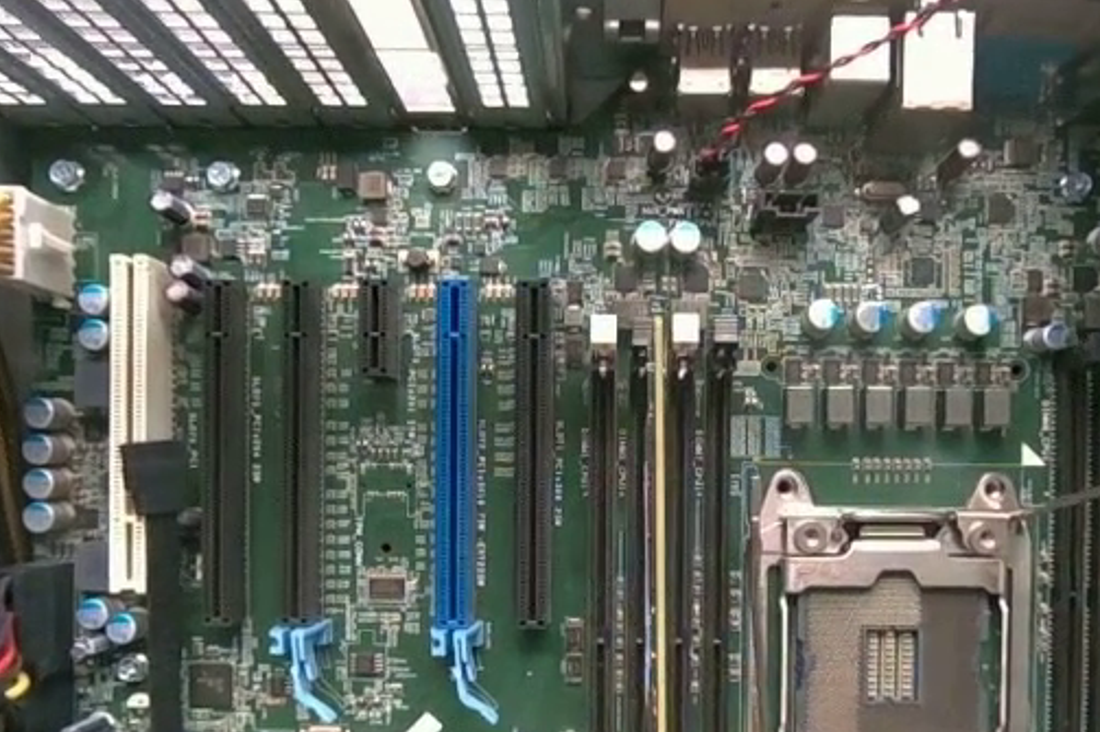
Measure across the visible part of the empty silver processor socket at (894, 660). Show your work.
Physical size ≈ 7.5 cm
Endpoints: (753, 658), (1029, 663)
Size in the image = √((1029 − 753)² + (663 − 658)²) = 276 px
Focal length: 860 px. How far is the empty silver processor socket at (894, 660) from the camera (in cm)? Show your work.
Depth = focal length × physical size / size in the image = 860 × 7.5 / 276 = 23.4 cm
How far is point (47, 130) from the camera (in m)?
0.23
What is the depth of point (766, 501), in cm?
23.0
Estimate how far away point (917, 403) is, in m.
0.23
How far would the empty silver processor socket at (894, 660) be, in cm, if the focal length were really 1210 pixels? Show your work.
Depth = focal length × physical size / size in the image = 1210 × 7.5 / 276 = 32.9 cm
